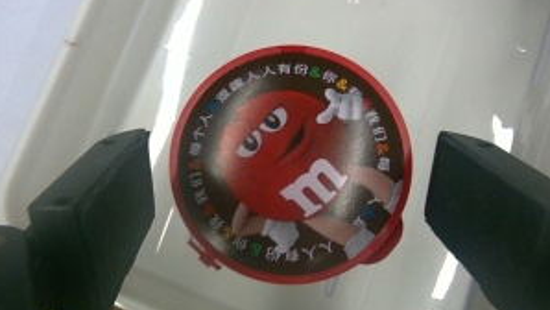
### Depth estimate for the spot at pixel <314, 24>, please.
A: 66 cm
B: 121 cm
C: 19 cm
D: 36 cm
C: 19 cm

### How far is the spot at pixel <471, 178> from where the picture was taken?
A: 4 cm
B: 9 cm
B: 9 cm

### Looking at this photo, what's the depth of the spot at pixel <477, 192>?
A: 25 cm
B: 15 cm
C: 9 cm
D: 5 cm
C: 9 cm

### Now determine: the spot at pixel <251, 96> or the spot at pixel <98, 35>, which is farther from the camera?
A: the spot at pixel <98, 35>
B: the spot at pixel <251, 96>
A: the spot at pixel <98, 35>

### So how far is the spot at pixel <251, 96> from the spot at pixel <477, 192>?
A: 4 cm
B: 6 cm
B: 6 cm

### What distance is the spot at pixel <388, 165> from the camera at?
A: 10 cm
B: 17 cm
A: 10 cm

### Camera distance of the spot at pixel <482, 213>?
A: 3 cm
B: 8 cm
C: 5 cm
B: 8 cm

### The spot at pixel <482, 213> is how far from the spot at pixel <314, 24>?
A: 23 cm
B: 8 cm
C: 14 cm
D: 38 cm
C: 14 cm

